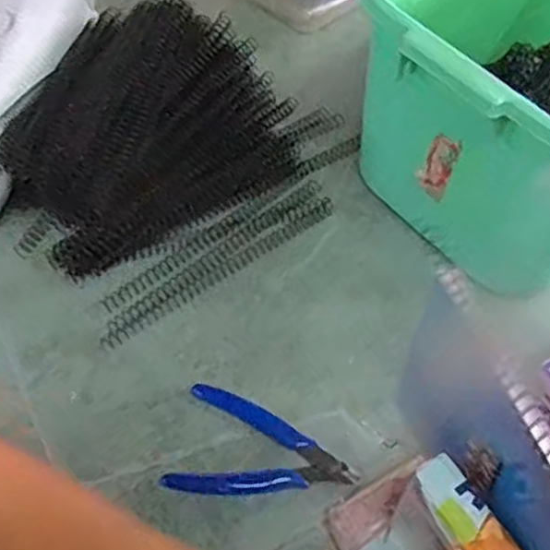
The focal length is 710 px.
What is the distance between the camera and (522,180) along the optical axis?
45.7 centimetres

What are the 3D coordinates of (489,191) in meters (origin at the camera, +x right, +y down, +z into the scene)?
(0.154, -0.060, 0.494)

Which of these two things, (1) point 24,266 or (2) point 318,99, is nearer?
(1) point 24,266

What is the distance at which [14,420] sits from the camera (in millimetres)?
498

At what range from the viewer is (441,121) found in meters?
0.488

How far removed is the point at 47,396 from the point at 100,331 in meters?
0.057

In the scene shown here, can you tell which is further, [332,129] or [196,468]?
[332,129]

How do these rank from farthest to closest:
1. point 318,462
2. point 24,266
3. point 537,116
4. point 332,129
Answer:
1. point 332,129
2. point 24,266
3. point 318,462
4. point 537,116

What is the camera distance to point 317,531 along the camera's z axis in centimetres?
44.0

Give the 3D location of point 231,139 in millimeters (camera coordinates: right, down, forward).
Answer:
(-37, -117, 607)

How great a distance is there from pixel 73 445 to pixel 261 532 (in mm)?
138

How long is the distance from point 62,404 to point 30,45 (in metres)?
0.301

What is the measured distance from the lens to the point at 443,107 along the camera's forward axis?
47.6cm

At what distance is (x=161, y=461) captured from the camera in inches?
18.65

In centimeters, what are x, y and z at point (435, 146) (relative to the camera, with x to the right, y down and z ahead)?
(11.7, -9.4, 50.7)

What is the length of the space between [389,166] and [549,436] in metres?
0.336

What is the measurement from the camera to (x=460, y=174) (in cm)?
50.6

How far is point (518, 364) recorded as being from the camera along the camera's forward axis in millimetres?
494

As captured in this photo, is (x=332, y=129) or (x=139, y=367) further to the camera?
(x=332, y=129)

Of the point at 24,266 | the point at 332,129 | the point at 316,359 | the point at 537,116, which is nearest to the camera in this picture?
the point at 537,116

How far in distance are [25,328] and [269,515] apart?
23.2 cm

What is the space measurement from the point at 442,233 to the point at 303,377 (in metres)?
0.161

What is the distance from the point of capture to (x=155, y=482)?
0.467 meters
